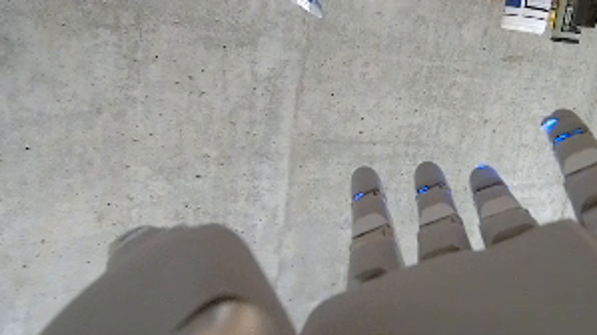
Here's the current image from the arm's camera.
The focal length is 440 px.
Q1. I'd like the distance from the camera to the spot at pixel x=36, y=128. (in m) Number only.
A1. 0.911

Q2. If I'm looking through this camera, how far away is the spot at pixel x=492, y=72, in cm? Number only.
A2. 125.1

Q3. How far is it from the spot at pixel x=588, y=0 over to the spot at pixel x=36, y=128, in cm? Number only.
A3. 99.0

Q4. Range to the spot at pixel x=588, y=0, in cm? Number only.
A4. 61.1

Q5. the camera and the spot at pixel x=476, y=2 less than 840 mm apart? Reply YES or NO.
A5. NO.

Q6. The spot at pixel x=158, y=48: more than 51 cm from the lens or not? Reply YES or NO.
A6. YES.

